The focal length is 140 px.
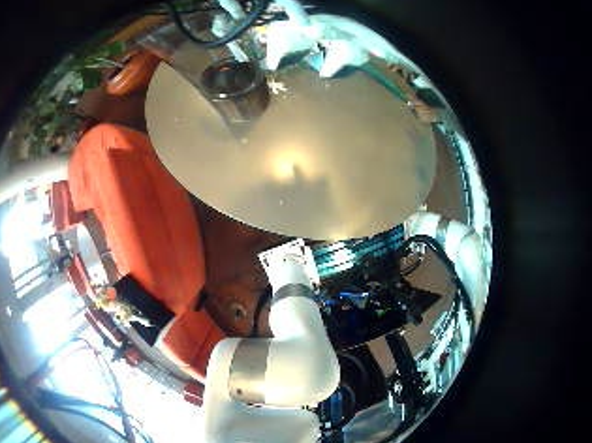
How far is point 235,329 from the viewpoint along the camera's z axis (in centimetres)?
114.8

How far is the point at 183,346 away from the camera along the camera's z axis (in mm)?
592

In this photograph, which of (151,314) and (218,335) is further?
(218,335)

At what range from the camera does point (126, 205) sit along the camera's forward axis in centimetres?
33.0

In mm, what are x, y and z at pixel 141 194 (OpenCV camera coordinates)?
(-731, -186, 421)

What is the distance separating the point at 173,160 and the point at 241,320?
1482 millimetres

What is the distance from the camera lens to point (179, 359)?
50.5cm

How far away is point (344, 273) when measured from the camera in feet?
1.38

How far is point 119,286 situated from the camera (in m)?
0.26

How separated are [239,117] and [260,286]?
1.14m

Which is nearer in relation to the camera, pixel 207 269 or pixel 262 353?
pixel 262 353

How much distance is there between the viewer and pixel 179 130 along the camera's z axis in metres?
0.23

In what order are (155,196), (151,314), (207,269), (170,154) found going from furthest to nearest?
1. (207,269)
2. (155,196)
3. (151,314)
4. (170,154)

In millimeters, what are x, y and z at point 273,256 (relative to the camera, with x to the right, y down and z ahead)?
(-57, 93, 371)

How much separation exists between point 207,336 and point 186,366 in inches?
15.38

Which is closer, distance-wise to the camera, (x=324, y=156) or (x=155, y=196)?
(x=324, y=156)

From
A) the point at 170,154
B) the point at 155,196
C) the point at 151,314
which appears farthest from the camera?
the point at 155,196

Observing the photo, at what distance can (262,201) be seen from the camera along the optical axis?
0.29 metres

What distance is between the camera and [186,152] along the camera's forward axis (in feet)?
0.80

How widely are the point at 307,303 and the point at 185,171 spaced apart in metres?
0.38

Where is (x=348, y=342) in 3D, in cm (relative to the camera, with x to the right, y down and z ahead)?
(15.7, 27.5, 27.4)

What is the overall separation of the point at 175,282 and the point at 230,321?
2.995 feet

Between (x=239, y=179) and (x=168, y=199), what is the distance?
696 millimetres
